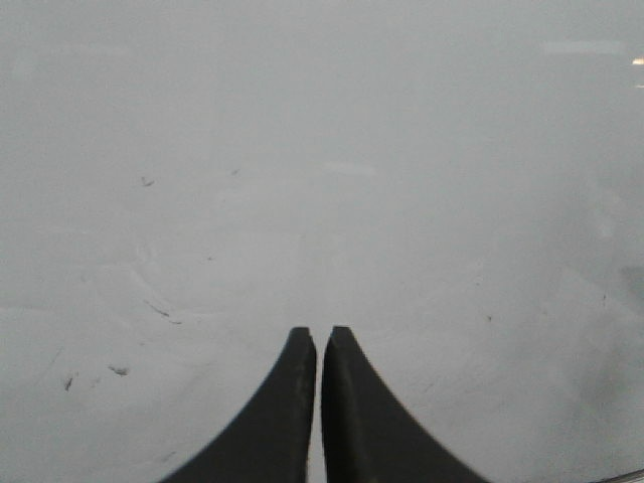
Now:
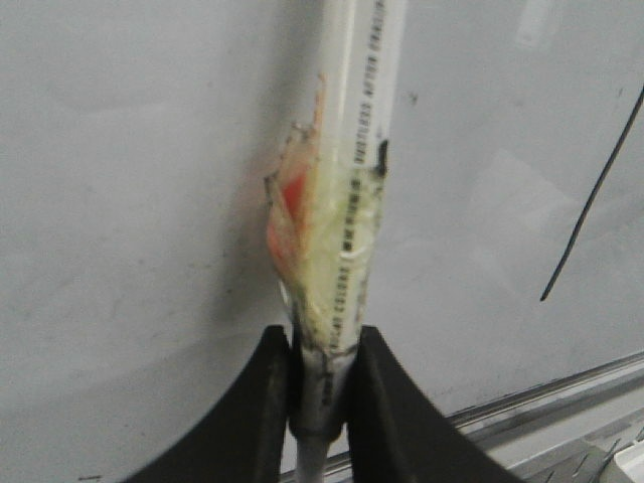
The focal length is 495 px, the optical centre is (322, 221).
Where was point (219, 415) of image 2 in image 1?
on the gripper
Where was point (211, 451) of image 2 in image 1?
on the gripper
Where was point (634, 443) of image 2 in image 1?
out of view
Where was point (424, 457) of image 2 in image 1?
on the gripper
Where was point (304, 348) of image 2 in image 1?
moved
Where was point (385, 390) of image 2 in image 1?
on the gripper
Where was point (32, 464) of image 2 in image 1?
out of view
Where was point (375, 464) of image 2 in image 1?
on the gripper
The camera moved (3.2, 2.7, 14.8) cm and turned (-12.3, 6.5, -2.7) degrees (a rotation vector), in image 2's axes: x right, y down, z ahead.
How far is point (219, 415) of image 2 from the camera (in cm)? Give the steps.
Same point in image 1: it moves with the camera, so can't triangulate
Estimated depth: about 7.6 cm
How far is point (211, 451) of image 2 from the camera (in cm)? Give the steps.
Same point in image 1: it moves with the camera, so can't triangulate
Estimated depth: about 6.6 cm
